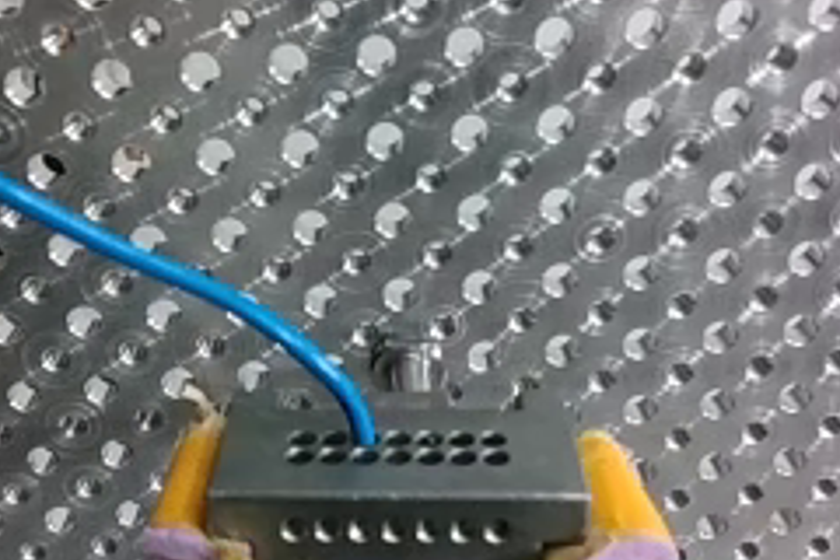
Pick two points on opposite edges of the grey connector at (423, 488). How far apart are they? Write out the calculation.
Physical size ≈ 5.2 cm
Endpoints: (197, 480), (589, 494)
Apparent size = √((589 - 197)² + (494 - 480)²) = 392 px
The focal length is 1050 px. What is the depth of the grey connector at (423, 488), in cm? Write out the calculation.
Depth = focal length × physical size / apparent size = 1050 × 5.2 / 392 = 13.9 cm
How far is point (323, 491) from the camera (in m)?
0.14
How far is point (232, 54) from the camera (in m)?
0.24
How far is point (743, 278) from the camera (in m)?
0.26
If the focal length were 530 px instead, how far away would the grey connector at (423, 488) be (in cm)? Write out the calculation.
Depth = focal length × physical size / apparent size = 530 × 5.2 / 392 = 7.0 cm
